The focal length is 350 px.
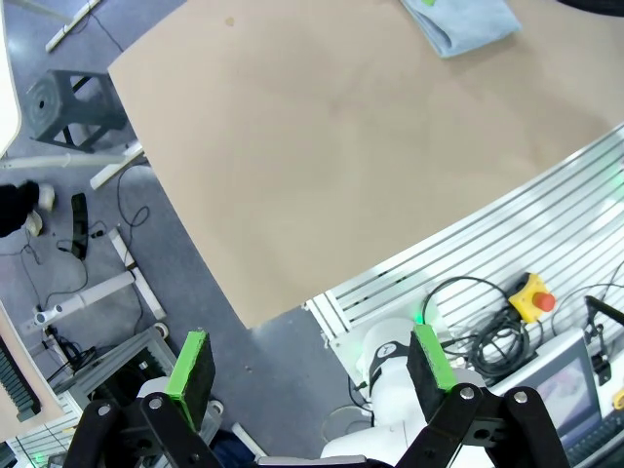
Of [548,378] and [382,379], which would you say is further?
[548,378]

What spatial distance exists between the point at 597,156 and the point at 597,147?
21 mm

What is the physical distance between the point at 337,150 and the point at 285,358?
1.297 m

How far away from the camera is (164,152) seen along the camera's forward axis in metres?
0.589

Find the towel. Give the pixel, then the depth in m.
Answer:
(459, 20), 0.479 m

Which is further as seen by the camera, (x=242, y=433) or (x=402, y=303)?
(x=242, y=433)

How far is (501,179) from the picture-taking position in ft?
1.709

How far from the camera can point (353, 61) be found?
52.0 centimetres

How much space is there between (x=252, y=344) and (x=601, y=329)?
56.56 inches

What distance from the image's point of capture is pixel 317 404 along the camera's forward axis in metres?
1.651

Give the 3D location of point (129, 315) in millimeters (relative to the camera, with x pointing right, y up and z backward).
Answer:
(-972, -399, -1696)

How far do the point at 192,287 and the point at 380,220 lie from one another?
128.5 cm

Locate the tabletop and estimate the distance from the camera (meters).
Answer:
[341,146], 0.549 meters

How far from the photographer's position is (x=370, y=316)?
0.735 meters

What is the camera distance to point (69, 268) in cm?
172.2

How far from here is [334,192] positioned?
563 millimetres

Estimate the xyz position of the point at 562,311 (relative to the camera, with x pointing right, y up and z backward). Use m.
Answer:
(0.592, -0.167, -0.674)

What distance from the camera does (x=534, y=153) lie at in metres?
0.504

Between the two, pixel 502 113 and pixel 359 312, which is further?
pixel 359 312
